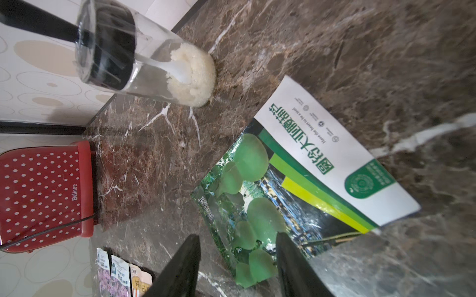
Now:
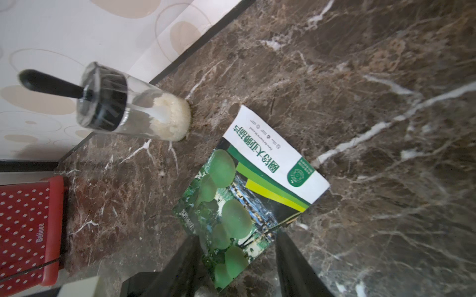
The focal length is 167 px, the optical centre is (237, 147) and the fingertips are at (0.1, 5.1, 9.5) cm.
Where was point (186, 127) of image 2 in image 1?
[209, 90]
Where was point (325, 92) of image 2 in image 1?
[451, 23]
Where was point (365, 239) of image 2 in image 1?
out of view
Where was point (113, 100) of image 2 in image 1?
[117, 45]
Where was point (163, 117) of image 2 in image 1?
[182, 76]
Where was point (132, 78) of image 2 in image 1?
[142, 16]
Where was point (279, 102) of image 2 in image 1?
[351, 47]
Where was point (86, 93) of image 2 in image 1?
[82, 34]
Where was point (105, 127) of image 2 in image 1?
[111, 84]
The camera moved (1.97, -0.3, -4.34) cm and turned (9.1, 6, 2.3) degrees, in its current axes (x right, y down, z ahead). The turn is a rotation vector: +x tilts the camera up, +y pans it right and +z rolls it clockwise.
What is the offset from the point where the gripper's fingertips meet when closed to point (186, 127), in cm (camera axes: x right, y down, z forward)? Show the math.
Match in image 1: (209, 90)
Lens distortion: small
Without the rotation = (209, 90) rotated by (-9.1, -6, -2.3) degrees = (190, 119)
Shift in y = 119 − 127 = -8 px, too small to triangulate
Depth ≈ 23.6 cm
Right of the camera ≈ -7.2 cm
Down from the camera ≈ -2.6 cm
Offset = (right, down, depth) − fingertips = (-7.2, -2.6, 23.6) − (0.1, 5.1, 9.5) = (-7.3, -7.7, 14.1) cm
Between the fingers? no
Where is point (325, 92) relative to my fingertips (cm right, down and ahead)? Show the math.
Match in image 1: (451, 23)
Lens distortion: small
Without the rotation = (451, 23) rotated by (-9.1, -6, -2.3) degrees = (391, 64)
Shift in x = 391 − 325 = 66 px
Pixels from centre = 391 − 237 = 154 px
Depth = (focal length × move right − pixels from centre × move ahead) ÷ shift = (167 × 1.97 − 154 × (-4.34)) ÷ 66 = (328.99 − (-668.36)) ÷ 66 = 997.35 ÷ 66 = 15.1 cm
Right of the camera ≈ 8.0 cm
Down from the camera ≈ -4.6 cm
Offset = (right, down, depth) − fingertips = (8.0, -4.6, 15.1) − (0.1, 5.1, 9.5) = (7.9, -9.7, 5.6) cm
Between the fingers? no
